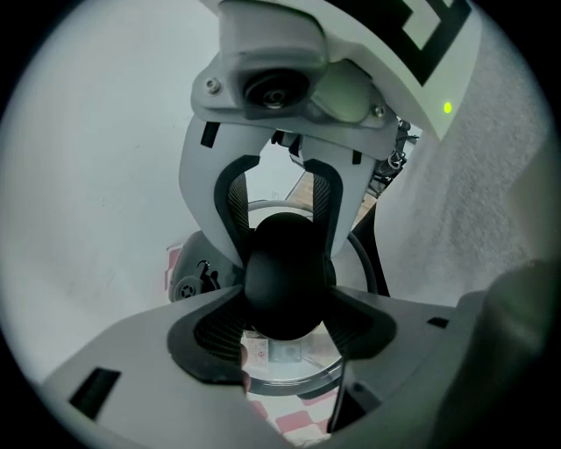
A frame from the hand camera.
> Does the point at 248,231 lie beyond 7.6 inches of the camera? True or false?
False.
> How far away from the viewer does the point at 273,156 sit?
32.5 inches.
> From the camera, how far is the point at 369,163?
3.0 inches.
> How far back from the lens is the point at 334,230?
4.1 inches.
> From the camera, how far is the point at 388,138?
2.5 inches.
